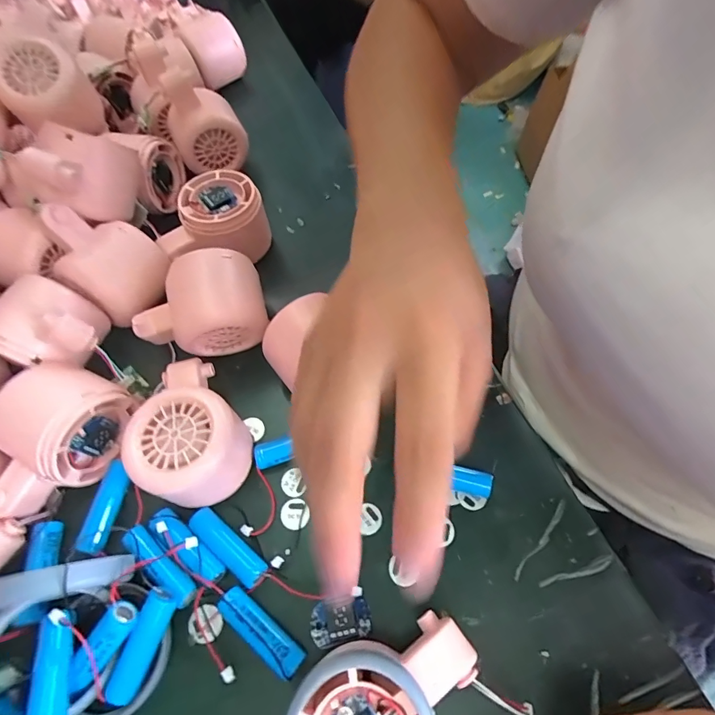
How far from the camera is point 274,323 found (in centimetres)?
24.8

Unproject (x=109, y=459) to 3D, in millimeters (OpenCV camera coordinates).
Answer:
(-148, 60, 252)

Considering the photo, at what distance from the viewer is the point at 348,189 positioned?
0.371m

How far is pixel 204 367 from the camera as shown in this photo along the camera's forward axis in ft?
0.852

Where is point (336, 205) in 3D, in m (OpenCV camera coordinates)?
(-0.018, -0.134, 0.365)

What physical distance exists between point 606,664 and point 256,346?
26.1 centimetres

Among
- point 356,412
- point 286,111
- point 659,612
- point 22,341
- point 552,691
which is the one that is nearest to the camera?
point 356,412

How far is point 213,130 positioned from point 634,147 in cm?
31.1

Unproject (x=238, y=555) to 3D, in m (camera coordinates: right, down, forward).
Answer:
(-0.065, 0.107, 0.228)

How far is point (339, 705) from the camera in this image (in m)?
0.163

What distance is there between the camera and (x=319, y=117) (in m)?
0.412

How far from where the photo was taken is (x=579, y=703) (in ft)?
0.644

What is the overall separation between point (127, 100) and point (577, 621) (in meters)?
0.541

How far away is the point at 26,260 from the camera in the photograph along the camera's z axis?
0.939ft

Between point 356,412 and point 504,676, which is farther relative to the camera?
point 504,676

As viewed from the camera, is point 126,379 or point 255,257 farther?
point 255,257

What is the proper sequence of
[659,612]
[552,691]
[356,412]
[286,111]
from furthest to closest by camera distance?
[286,111], [659,612], [552,691], [356,412]

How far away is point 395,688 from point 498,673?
0.236 ft

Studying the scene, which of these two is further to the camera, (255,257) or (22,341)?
(255,257)

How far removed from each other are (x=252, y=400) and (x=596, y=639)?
0.231 m

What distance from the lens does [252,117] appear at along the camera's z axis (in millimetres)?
425

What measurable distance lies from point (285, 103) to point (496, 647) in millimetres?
493

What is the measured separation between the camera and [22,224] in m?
0.282
